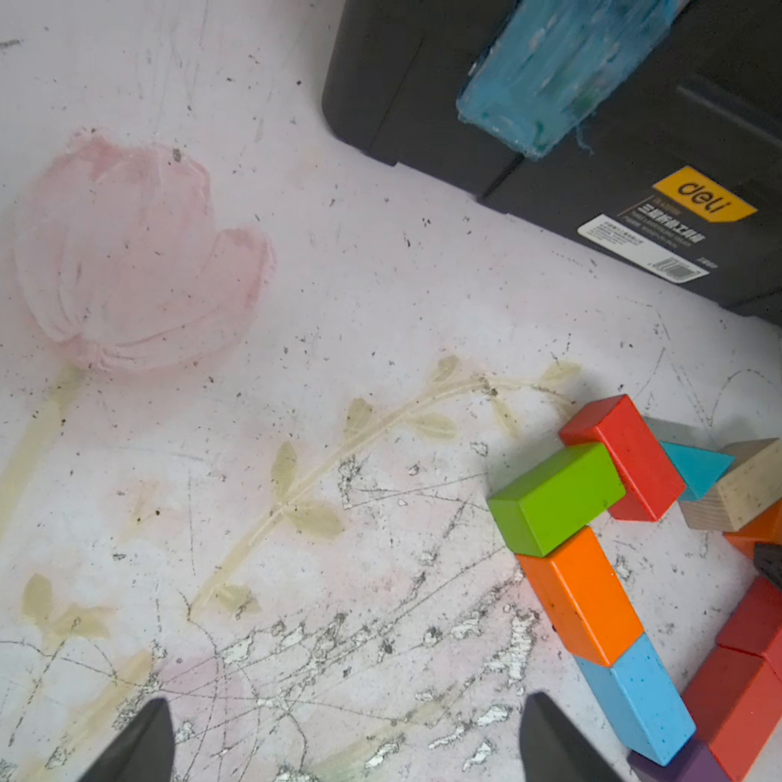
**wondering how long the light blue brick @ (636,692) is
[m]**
Approx. 0.056 m.

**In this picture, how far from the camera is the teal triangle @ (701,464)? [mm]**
Approx. 280 mm.

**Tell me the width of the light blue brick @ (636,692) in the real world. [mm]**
Approx. 37 mm.

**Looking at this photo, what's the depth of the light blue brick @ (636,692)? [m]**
Approx. 0.253 m.

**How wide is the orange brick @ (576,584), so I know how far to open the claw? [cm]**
Approx. 3.9 cm.

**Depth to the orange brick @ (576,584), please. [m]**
Approx. 0.249 m.

